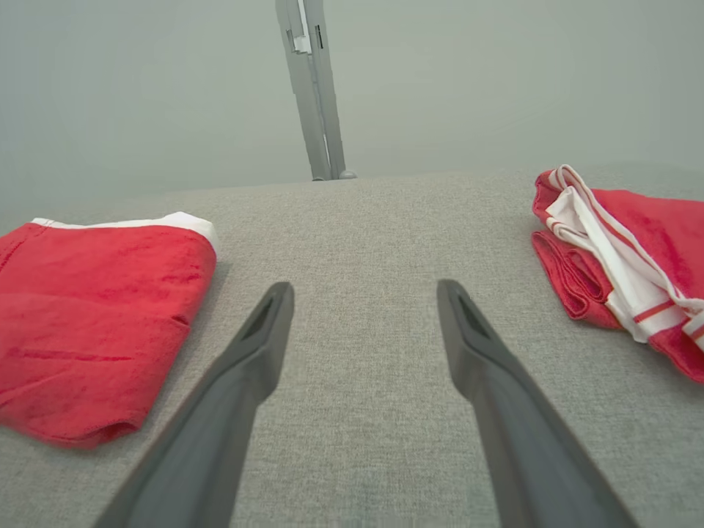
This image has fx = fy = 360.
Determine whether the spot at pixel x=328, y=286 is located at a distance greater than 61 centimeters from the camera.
No
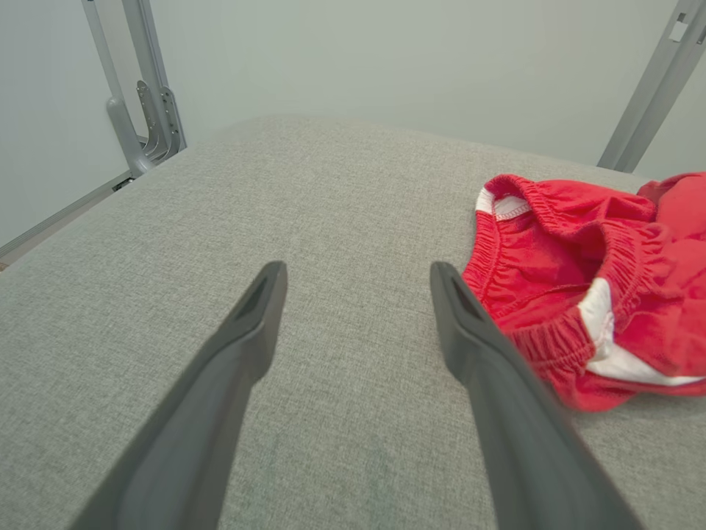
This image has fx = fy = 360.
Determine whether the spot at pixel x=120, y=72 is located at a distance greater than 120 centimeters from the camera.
No
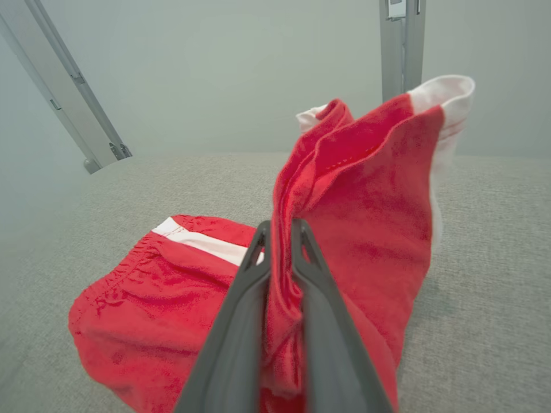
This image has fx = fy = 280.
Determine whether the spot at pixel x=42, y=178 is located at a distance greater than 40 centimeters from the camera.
Yes
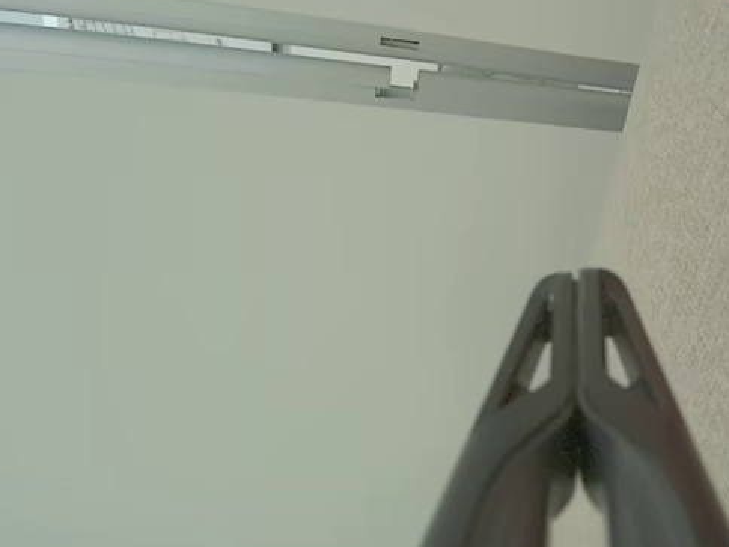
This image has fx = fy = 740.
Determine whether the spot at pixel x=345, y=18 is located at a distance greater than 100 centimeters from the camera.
No
